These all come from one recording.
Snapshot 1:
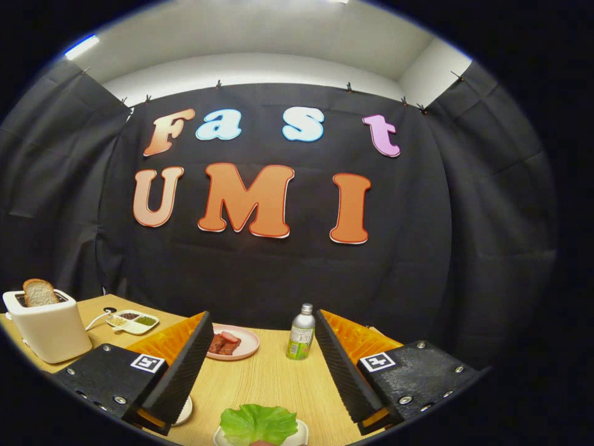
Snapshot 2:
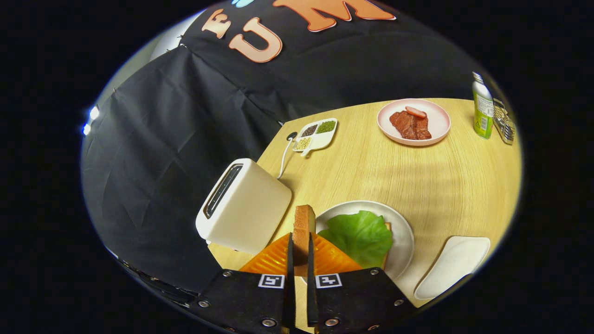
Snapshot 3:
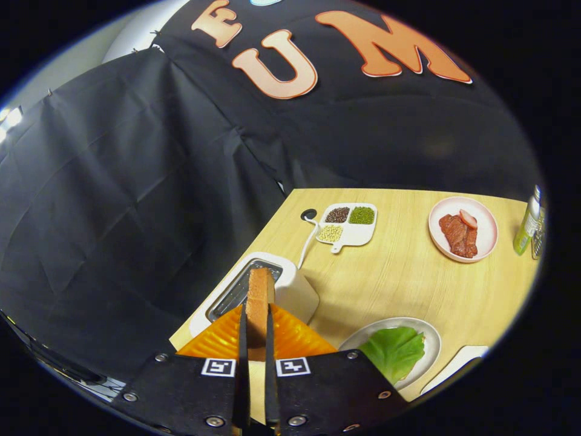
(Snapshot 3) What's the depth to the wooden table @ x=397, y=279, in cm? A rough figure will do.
Approximately 34 cm.
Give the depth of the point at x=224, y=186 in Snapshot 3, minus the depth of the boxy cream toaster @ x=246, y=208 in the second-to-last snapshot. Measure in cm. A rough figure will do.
65 cm.
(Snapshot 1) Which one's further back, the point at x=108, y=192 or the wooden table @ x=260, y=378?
The point at x=108, y=192.
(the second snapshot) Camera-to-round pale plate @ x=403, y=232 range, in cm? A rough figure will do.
Approximately 16 cm.
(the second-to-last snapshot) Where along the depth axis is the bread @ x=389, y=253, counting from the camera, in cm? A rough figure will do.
Approximately 16 cm.
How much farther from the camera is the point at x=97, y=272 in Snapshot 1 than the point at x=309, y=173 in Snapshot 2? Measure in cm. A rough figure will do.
25 cm.
